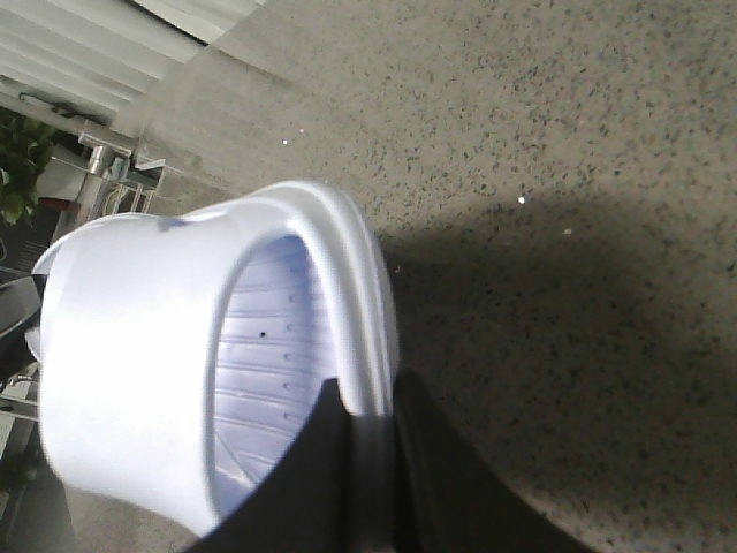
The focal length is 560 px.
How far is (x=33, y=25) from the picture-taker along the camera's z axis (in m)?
0.97

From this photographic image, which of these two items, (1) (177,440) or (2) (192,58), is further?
(2) (192,58)

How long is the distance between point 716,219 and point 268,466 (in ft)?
0.49

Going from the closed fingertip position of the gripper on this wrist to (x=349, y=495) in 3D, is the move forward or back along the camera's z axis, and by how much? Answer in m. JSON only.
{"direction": "back", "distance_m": 0.045}

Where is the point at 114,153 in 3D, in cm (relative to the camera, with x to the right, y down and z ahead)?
(-46.9, -20.1, 103.2)

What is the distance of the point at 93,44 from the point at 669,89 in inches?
40.53

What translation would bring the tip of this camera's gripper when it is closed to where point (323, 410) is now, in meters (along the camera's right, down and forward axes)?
(-0.009, -0.007, -0.019)

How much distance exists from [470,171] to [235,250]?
0.17 m

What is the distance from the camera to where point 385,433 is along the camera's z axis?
0.303 ft

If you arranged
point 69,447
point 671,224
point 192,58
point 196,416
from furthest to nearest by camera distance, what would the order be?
point 192,58
point 671,224
point 69,447
point 196,416

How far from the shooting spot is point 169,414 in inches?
4.79

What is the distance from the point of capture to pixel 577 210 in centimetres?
21.2

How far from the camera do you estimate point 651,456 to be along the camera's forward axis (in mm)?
164

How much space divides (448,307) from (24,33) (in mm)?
1112

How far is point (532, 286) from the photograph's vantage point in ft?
0.71

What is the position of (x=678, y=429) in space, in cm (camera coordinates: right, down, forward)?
(8.6, 4.6, 16.0)

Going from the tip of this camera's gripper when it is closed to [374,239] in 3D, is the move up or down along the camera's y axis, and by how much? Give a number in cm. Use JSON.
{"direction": "up", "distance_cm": 3.7}

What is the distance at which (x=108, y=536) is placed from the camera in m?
0.51

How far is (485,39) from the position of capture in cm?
29.2

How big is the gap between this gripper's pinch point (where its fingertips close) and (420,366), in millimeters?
136

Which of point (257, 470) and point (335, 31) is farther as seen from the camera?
point (335, 31)

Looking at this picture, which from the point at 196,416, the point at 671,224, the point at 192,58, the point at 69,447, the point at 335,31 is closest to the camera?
the point at 196,416

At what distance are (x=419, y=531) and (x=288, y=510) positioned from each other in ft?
0.05

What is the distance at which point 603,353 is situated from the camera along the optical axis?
0.607 ft

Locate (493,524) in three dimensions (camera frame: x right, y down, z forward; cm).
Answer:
(1.4, 3.0, 6.5)

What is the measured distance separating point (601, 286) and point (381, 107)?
207 millimetres

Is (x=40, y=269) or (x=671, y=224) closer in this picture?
(x=671, y=224)
